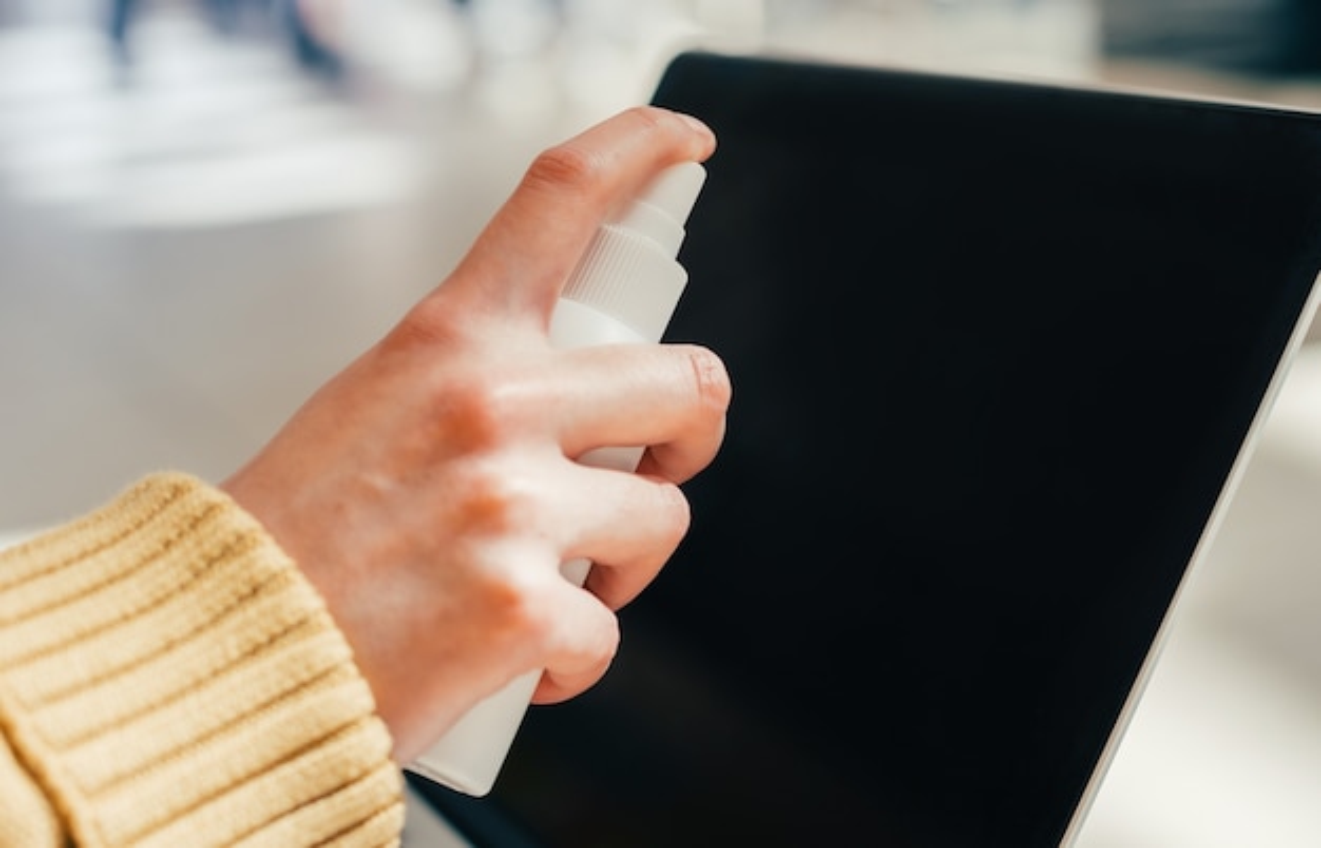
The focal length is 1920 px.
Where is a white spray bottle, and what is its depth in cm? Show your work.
Location: (585, 315)
Opposite edges: (465, 789), (667, 169)
Apparent size = √((667 − 465)² + (789 − 169)²) = 652 px
Actual size ≈ 14.5 cm
Distance = focal length × actual size / apparent size = 1920 × 14.5 / 652 = 42.7 cm
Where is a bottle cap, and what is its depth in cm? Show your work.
Location: (640, 254)
Opposite edges: (610, 315), (686, 163)
Apparent size = √((686 − 610)² + (315 − 163)²) = 170 px
Actual size ≈ 3.8 cm
Distance = focal length × actual size / apparent size = 1920 × 3.8 / 170 = 42.9 cm
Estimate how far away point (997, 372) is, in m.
0.48
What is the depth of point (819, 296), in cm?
52.0
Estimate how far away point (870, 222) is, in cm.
51.2
